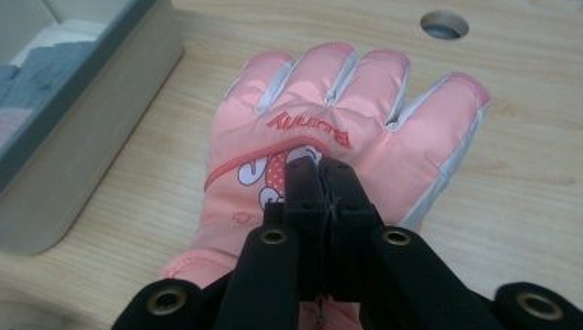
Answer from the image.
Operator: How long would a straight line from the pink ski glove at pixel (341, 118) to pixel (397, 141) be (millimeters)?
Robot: Around 25mm.
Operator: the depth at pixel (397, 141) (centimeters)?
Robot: It's roughly 13.9cm from the lens.
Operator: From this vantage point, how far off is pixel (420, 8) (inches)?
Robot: 14.7in or so.
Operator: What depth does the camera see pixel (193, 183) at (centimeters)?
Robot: Maybe 26.2cm.
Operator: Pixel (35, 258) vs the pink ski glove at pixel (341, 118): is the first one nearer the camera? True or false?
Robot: False
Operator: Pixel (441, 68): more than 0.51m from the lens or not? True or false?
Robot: False
